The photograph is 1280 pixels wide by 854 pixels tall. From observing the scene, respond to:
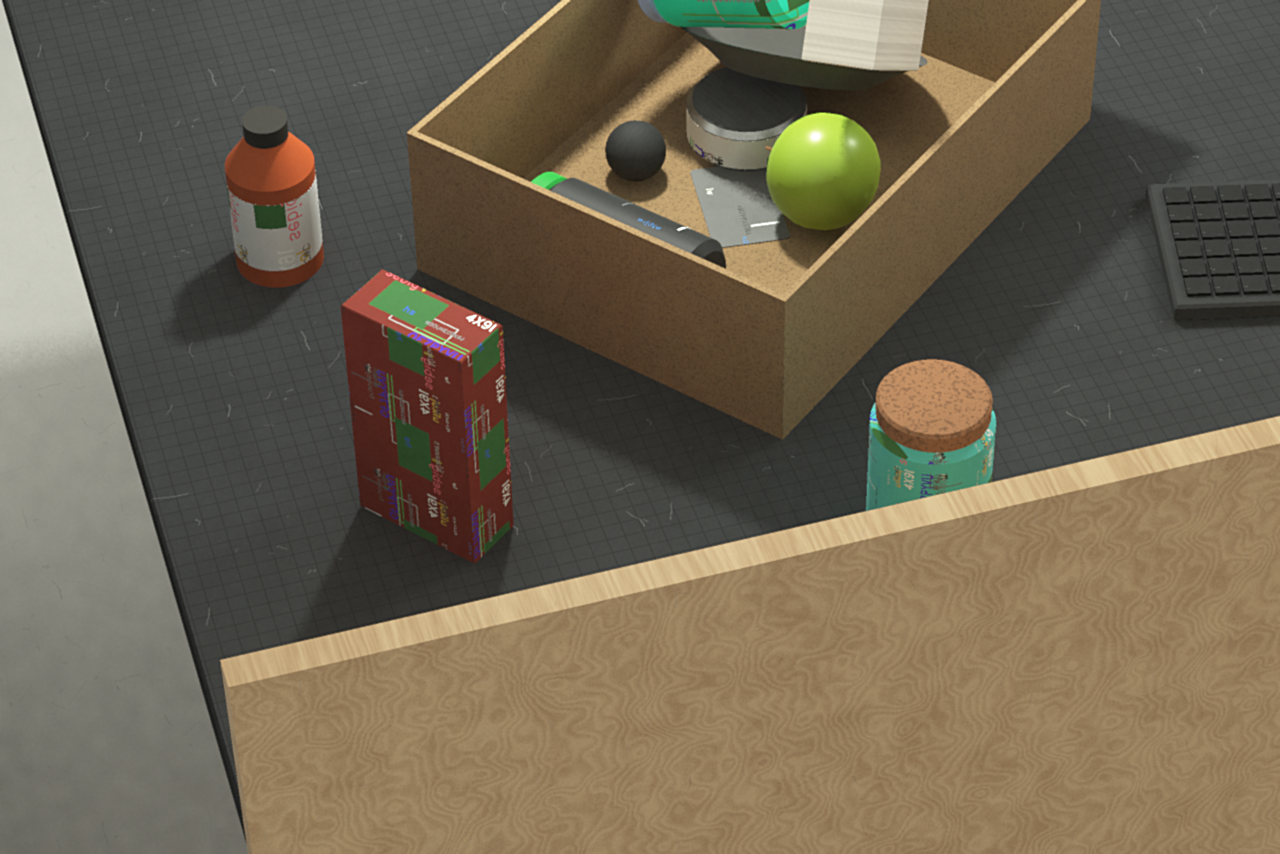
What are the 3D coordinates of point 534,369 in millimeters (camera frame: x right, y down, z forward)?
(-70, -38, 2336)

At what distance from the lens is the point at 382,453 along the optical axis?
2194mm

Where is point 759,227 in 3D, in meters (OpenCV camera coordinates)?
(0.083, -0.138, 2.432)

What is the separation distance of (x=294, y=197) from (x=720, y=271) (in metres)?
0.315

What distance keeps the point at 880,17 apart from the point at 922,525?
0.509 m

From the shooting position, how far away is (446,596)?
218.7 centimetres

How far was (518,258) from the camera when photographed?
92.01 inches

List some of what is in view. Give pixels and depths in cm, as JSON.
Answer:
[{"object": "card", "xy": [738, 206], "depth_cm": 244.9}, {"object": "box", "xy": [429, 414], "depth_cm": 213.9}]

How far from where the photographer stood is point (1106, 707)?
2.050 m

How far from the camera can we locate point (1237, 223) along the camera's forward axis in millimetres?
2407

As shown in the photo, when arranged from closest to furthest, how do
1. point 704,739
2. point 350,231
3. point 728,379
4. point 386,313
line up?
point 704,739, point 386,313, point 728,379, point 350,231

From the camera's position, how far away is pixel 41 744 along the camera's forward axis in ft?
10.010

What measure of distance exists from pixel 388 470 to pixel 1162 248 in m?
0.569

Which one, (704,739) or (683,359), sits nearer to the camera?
(704,739)

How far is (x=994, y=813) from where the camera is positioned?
2087 millimetres

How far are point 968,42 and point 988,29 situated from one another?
0.079 ft

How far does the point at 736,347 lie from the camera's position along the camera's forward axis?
7.404 feet

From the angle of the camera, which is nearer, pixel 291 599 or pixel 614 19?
pixel 291 599
